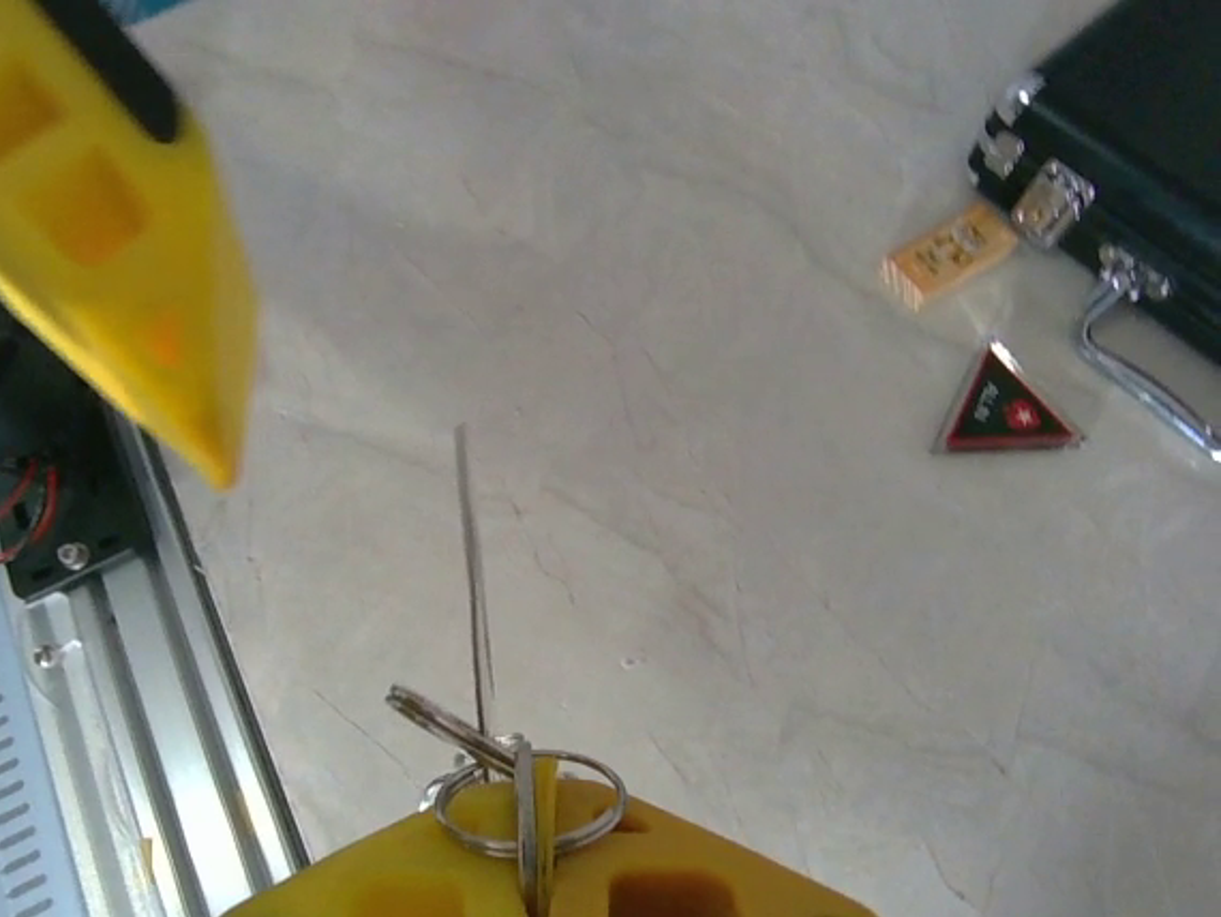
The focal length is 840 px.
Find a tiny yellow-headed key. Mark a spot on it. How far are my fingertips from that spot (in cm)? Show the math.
Where the fingertips would meet: at (539, 834), depth ≈ 9.3 cm
Tiny yellow-headed key: at (954, 251), depth ≈ 41.8 cm
Forward = object depth - fingertip depth = 41.8 - 9.3 = 32.5 cm
Right of the fingertips ≈ 21.3 cm
Down from the fingertips ≈ -16.8 cm
Straight-line distance = √(forward² + right² + down²) = √(32.5² + 21.3² + (-16.8)²) = 42.3 cm
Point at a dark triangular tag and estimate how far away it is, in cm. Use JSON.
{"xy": [1007, 403], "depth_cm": 39.7}
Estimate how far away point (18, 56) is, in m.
0.089
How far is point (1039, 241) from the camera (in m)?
0.417
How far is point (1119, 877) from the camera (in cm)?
33.3
